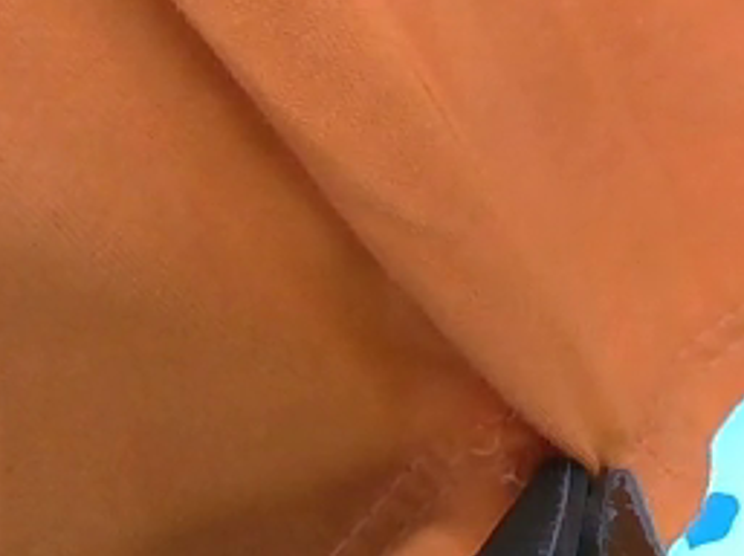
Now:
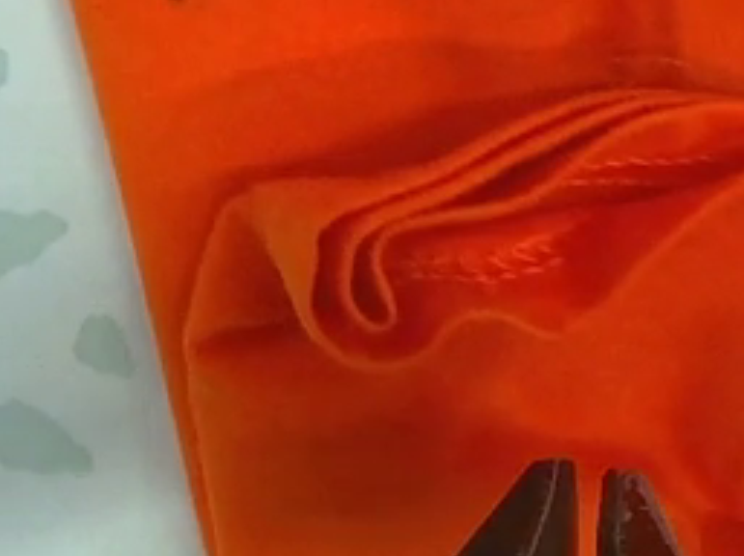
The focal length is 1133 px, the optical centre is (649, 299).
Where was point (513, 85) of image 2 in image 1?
out of view
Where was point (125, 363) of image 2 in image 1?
out of view
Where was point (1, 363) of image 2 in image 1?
out of view
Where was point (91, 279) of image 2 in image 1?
out of view
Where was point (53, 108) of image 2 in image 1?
out of view
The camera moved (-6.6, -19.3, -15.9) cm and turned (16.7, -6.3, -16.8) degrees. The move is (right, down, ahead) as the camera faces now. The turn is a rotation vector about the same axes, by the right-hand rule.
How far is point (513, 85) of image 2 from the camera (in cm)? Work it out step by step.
Same point in image 1: out of view, so can't triangulate
Depth by eye: about 16.4 cm
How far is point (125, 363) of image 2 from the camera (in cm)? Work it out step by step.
Same point in image 1: out of view, so can't triangulate
Depth by eye: about 15.9 cm
